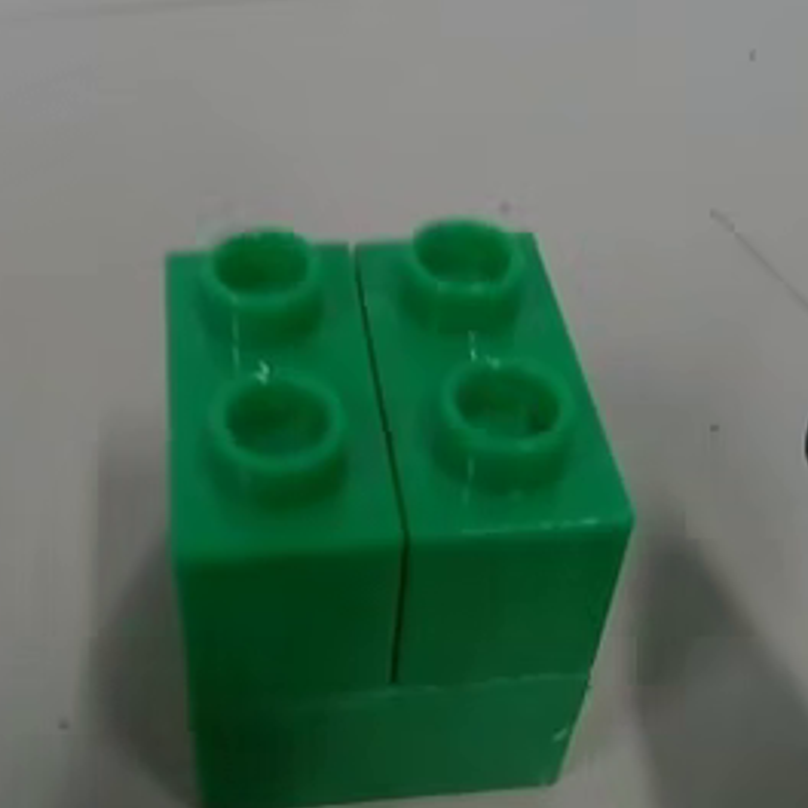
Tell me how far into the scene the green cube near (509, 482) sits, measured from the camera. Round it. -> 3 in
